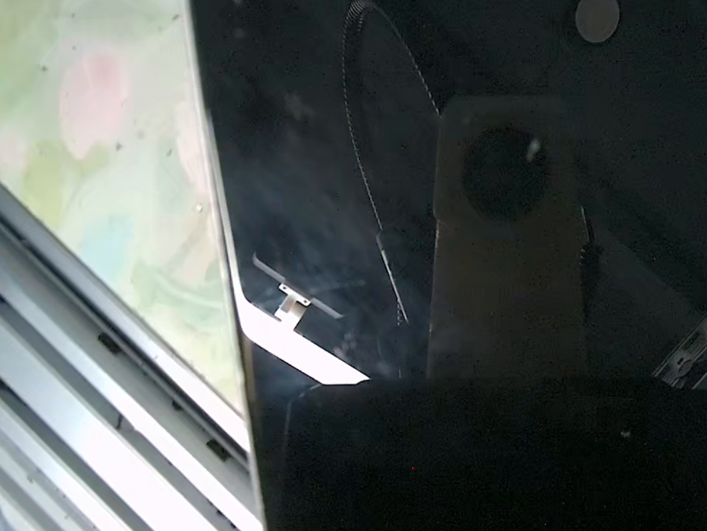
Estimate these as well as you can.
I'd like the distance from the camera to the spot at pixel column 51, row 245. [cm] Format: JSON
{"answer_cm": 28.9}
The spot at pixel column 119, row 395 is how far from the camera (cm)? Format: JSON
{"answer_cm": 27.4}
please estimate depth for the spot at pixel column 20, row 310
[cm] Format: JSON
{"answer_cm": 29.4}
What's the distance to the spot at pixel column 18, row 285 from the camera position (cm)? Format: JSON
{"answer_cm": 29.5}
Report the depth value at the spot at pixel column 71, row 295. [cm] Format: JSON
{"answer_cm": 28.6}
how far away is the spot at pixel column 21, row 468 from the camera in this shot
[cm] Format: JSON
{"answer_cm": 29.0}
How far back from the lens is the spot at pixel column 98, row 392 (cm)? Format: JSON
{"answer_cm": 28.1}
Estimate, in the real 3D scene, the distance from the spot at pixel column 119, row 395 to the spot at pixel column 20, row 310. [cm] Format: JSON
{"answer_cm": 6.1}
